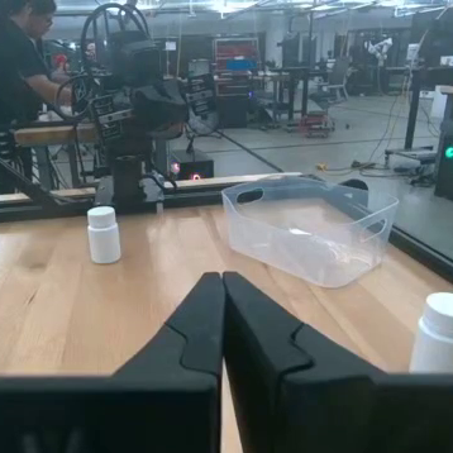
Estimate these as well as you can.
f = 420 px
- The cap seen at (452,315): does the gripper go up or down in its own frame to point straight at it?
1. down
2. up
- 1
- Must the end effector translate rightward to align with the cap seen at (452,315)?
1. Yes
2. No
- 1
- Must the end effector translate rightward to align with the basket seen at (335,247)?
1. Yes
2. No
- 1
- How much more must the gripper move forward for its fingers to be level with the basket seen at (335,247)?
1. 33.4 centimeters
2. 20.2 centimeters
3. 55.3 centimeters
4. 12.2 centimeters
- 1
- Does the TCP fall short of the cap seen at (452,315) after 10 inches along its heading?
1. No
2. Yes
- 1
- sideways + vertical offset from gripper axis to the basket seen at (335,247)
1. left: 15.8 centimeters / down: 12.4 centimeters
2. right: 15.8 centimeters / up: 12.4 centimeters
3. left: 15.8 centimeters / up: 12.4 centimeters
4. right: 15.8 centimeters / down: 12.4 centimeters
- 4
